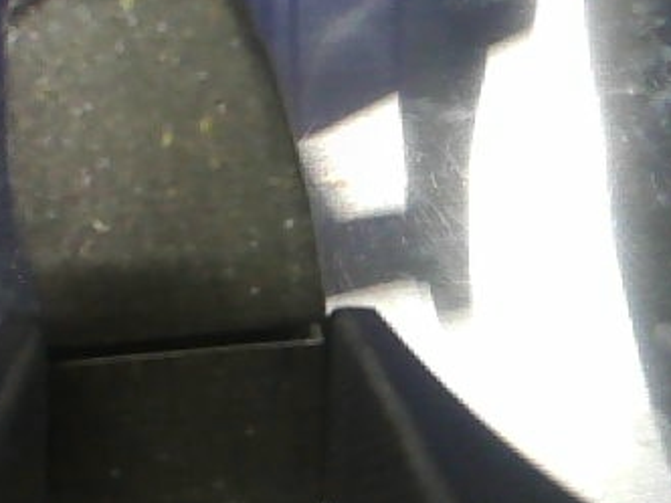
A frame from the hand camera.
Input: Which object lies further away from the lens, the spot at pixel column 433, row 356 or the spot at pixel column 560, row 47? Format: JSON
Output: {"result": "spot at pixel column 560, row 47"}
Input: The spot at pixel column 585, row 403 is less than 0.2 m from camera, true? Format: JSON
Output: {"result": false}
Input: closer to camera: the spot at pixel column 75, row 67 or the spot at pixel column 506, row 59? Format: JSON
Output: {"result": "spot at pixel column 75, row 67"}
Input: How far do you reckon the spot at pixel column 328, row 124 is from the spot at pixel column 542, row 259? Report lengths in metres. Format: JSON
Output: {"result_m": 0.099}
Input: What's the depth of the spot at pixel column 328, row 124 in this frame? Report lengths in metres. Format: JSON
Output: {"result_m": 0.418}
